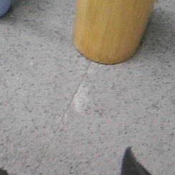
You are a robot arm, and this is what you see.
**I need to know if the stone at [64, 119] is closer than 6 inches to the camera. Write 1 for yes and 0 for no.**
0

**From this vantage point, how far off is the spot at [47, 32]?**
17.0 inches

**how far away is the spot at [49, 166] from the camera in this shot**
13.2 inches

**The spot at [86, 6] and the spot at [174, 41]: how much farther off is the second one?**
3.5 inches

